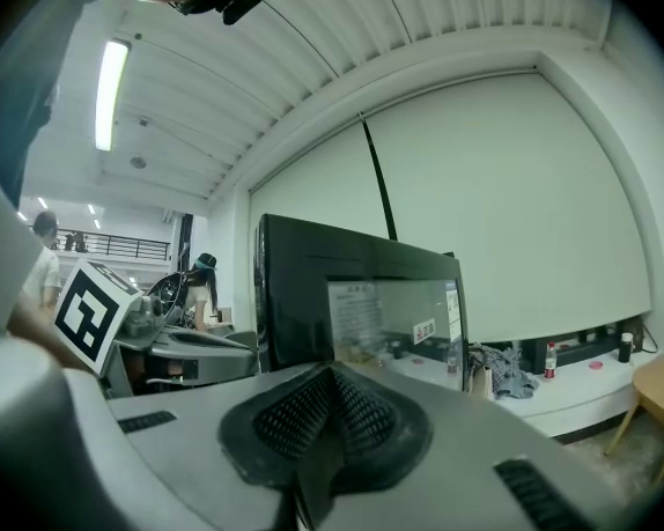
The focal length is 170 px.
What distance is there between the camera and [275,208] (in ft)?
6.06

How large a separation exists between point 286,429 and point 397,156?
1488mm

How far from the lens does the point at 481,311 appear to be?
77.1cm

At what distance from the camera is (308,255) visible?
11.6 cm

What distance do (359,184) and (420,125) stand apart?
0.68 m

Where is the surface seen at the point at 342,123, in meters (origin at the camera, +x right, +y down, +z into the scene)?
(0.101, -1.358, 1.409)

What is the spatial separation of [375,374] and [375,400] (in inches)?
0.95

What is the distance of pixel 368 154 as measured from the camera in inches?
50.05

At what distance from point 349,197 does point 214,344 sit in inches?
53.16

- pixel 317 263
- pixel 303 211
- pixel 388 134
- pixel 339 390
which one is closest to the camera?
pixel 339 390

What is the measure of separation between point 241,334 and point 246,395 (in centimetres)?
137.6

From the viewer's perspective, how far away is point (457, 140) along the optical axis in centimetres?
88.6

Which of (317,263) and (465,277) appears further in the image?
(465,277)

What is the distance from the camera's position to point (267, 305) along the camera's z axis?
0.10 meters

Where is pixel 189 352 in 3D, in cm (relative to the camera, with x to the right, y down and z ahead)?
(-12.5, 7.4, 11.7)

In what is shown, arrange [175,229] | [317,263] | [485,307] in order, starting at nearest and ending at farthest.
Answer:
[317,263] < [485,307] < [175,229]

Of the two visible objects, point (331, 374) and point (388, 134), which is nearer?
point (331, 374)

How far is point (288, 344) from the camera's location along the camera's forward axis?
4.01 inches

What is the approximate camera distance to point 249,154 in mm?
1833

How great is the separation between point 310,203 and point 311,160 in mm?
495

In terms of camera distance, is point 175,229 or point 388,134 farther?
point 175,229

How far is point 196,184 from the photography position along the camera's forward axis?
84.68 inches

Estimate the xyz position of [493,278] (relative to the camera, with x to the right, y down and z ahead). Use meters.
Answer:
(0.885, 0.062, 0.753)
